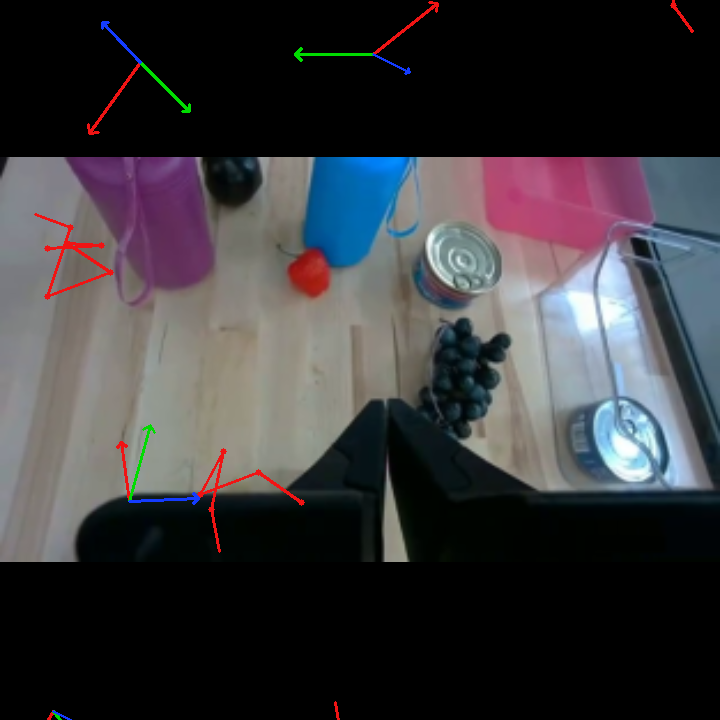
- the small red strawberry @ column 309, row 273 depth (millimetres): 338
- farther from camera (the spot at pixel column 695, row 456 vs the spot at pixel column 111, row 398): spot at pixel column 695, row 456
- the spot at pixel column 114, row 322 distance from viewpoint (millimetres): 310
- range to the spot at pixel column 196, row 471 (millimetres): 288
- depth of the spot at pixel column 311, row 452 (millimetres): 313
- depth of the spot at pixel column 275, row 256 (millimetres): 367
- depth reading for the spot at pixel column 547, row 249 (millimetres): 461
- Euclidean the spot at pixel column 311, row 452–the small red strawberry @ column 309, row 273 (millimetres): 160
